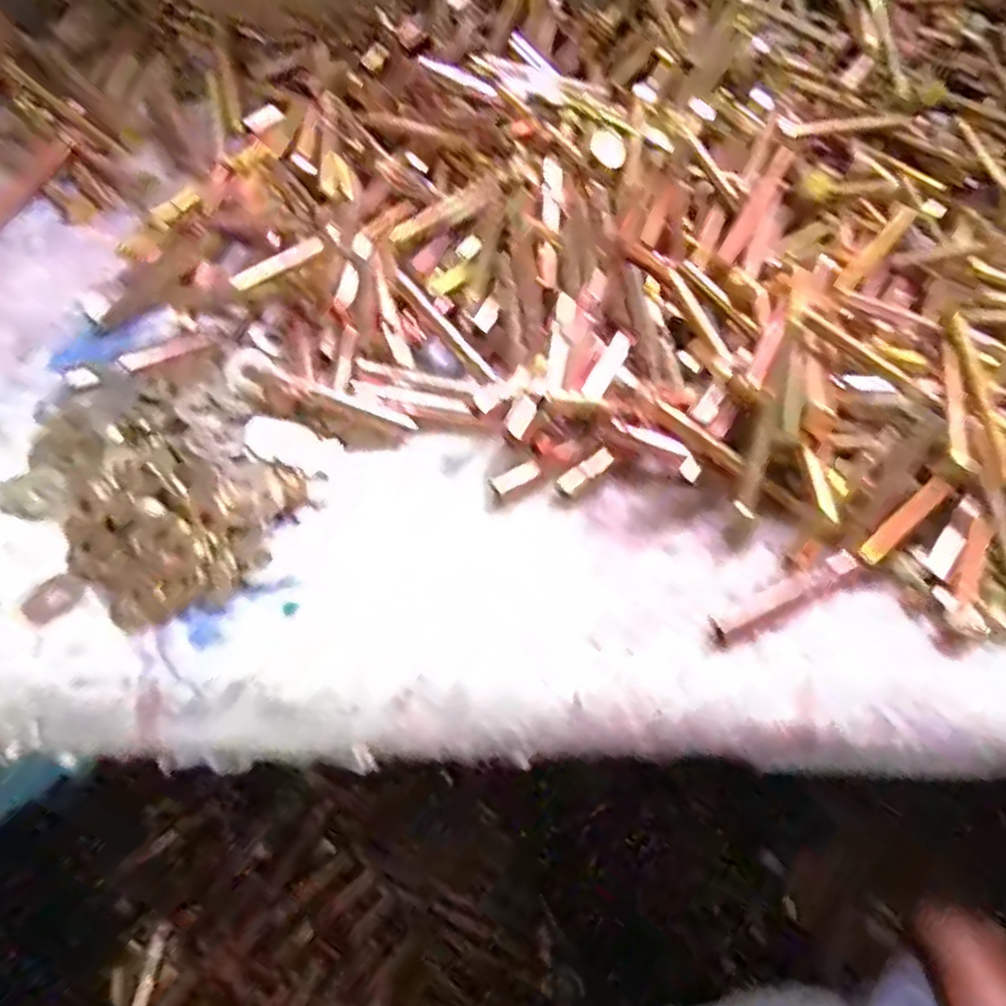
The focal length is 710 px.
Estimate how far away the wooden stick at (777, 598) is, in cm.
35.6
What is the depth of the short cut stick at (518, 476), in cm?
38.8
